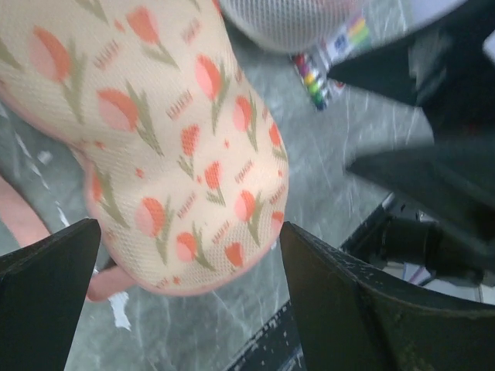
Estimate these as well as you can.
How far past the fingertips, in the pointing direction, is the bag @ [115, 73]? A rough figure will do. Approx. 10 cm.
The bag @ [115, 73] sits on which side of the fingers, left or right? Left.
